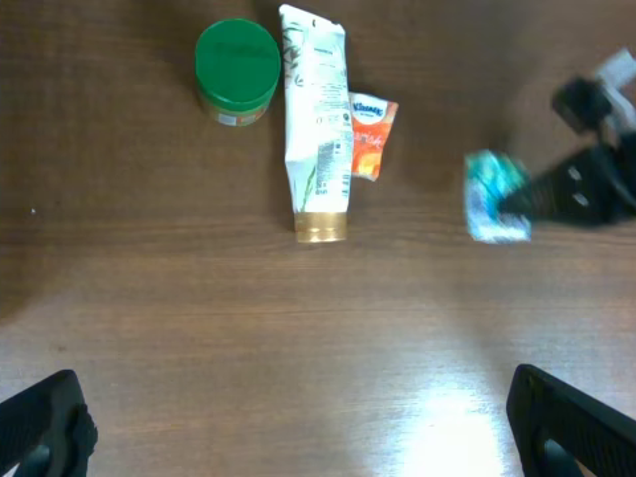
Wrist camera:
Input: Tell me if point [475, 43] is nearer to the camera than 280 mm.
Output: no
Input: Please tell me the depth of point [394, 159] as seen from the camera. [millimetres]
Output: approximately 443 mm
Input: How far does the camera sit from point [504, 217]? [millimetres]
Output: approximately 400 mm
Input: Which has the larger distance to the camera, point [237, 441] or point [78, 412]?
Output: point [237, 441]
